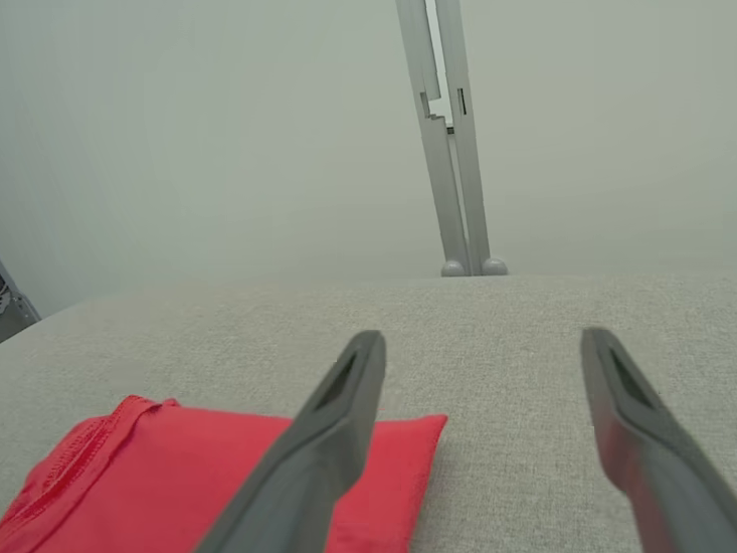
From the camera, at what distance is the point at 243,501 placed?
7.0 centimetres

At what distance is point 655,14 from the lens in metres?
0.562

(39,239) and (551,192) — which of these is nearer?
(551,192)

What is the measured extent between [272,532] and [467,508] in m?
0.202

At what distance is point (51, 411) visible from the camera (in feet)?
1.404

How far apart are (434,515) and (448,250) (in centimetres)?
61.3

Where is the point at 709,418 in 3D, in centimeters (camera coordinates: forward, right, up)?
(24.3, 18.8, -7.9)

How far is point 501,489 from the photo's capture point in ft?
0.795

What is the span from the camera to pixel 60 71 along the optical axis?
91.6 centimetres

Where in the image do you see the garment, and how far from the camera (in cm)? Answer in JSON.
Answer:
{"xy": [123, 526], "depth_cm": 24.3}

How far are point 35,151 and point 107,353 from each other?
69.4cm

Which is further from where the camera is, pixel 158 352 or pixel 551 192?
pixel 551 192

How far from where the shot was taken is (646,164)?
639 mm

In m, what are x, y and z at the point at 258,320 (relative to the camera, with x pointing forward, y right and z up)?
(0.489, -0.100, -0.042)

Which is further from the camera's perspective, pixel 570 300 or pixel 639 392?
pixel 570 300

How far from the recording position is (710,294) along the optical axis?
35.4cm

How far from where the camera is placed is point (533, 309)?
39.2 centimetres

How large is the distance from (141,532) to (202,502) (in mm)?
28
